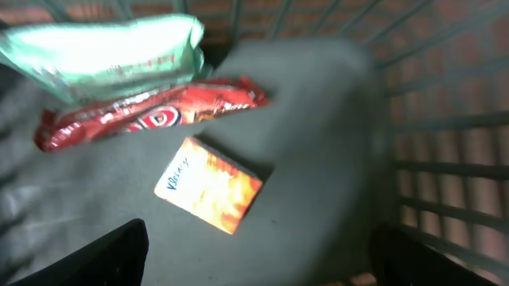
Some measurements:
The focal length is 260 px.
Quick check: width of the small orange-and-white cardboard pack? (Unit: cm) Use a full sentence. The small orange-and-white cardboard pack has a width of 7.2 cm.
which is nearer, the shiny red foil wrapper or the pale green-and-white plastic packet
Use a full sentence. Comparing the shiny red foil wrapper with the pale green-and-white plastic packet, the nearer to the camera is the pale green-and-white plastic packet.
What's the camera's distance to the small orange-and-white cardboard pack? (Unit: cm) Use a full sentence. By my estimate, the small orange-and-white cardboard pack is 20.7 cm from the camera.
